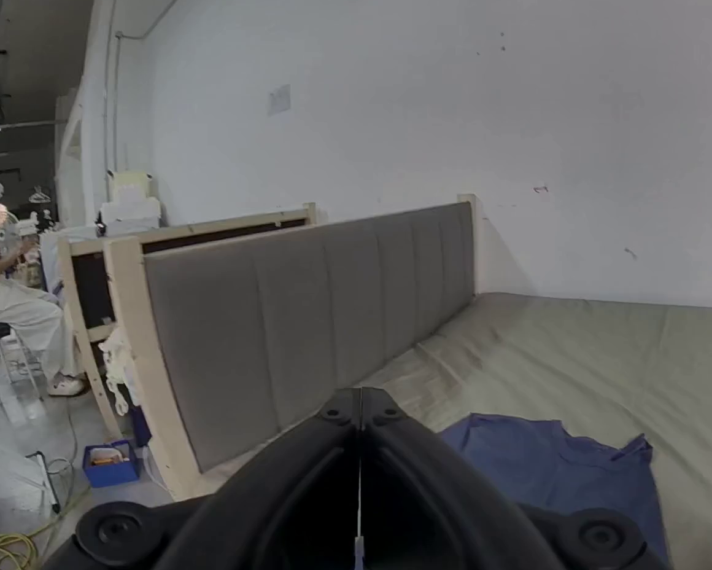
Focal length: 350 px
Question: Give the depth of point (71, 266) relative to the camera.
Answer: Around 0.943 m.

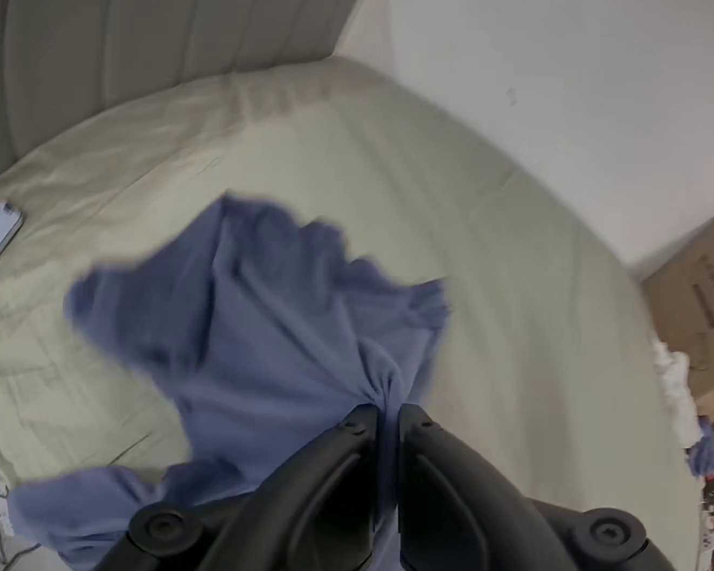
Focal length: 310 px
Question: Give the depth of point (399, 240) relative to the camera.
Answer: Around 0.397 m.

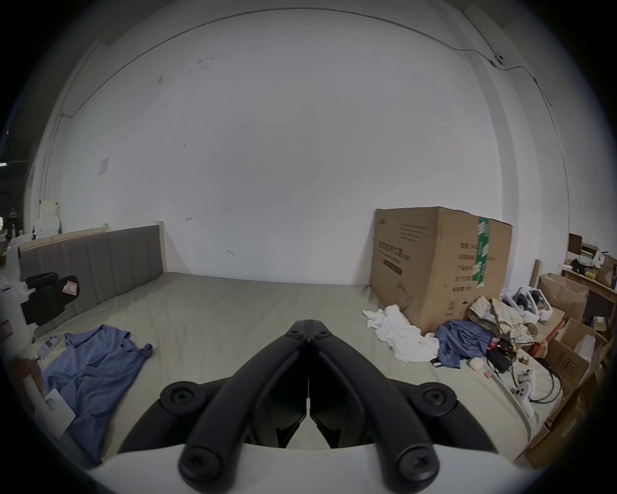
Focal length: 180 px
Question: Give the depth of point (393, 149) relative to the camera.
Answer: Around 1.015 m.

